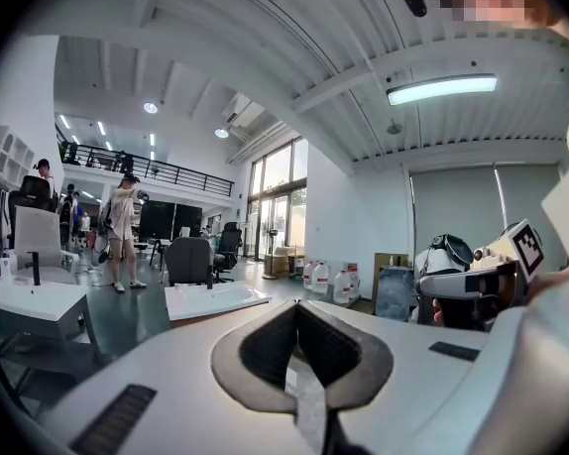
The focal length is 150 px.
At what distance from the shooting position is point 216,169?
667.3 cm

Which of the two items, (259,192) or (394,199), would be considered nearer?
(394,199)

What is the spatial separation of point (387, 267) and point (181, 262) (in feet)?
8.568

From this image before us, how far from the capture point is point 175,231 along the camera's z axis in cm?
172.4

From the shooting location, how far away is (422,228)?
6.697 feet

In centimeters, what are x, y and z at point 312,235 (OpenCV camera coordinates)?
(69.3, 19.7, 363.5)

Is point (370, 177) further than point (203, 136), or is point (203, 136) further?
point (203, 136)

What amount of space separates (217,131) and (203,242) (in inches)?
230.85

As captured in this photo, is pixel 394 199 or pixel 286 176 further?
pixel 286 176

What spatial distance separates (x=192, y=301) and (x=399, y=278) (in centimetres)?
241.7

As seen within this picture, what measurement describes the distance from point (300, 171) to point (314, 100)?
10.627ft

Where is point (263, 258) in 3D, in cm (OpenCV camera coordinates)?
(-78.5, 112.8, 543.3)

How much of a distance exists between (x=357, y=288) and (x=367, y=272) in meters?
0.414

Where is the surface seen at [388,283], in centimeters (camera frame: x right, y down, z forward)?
(152.4, 83.5, 186.6)

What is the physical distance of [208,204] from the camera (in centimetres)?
682.3

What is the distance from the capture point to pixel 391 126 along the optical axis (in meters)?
1.354

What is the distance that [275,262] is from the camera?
12.151 ft

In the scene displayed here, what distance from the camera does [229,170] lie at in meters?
7.111

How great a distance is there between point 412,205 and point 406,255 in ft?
2.935

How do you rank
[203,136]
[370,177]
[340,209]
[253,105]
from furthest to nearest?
[203,136] > [253,105] > [340,209] > [370,177]

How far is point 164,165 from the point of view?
510.5 centimetres

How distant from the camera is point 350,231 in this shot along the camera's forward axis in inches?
116.31

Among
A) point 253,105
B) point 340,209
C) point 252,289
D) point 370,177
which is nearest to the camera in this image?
point 252,289
